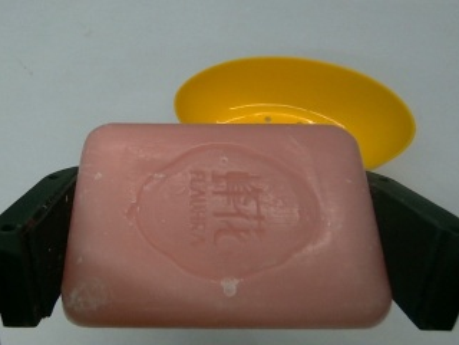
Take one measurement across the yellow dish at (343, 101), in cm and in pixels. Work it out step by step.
True size ≈ 12.2 cm
Edge pixels: (193, 76), (414, 132)
Size in pixels = sqrt((414 - 193)^2 + (132 - 76)^2) = 228 px
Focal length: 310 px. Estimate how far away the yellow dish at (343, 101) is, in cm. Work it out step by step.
Depth = focal length * true size / size in pixels = 310 * 12.2 / 228 = 16.6 cm
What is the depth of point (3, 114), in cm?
29.3
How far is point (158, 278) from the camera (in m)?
0.07
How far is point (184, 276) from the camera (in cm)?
6.9
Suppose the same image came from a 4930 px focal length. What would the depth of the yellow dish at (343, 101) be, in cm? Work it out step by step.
Depth = focal length * true size / size in pixels = 4930 * 12.2 / 228 = 263.8 cm
